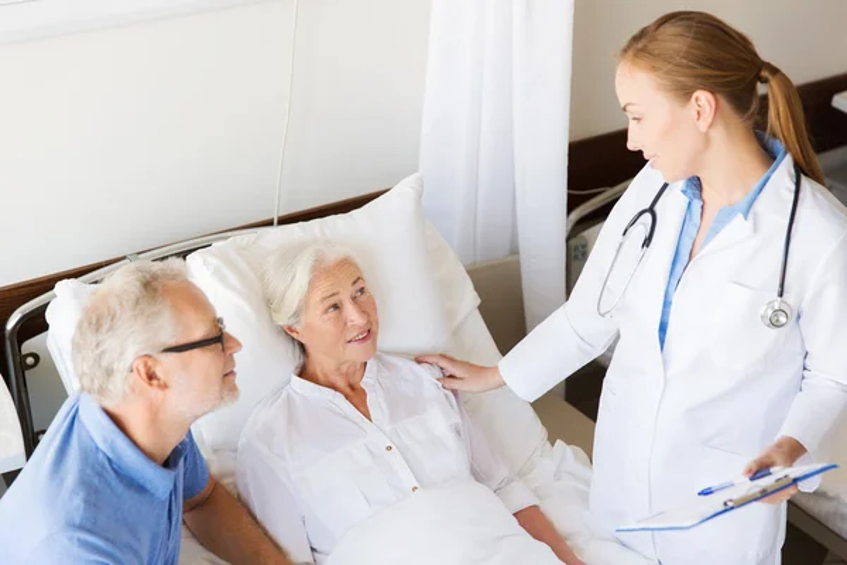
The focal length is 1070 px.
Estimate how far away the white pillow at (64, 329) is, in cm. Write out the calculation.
Endpoints: (85, 283), (67, 394)
Actual span ≈ 22.6 cm
Span in pixels = √((85 - 67)² + (394 - 283)²) = 112 px
Distance = focal length · actual span / span in pixels = 1070 · 22.6 / 112 = 215.9 cm
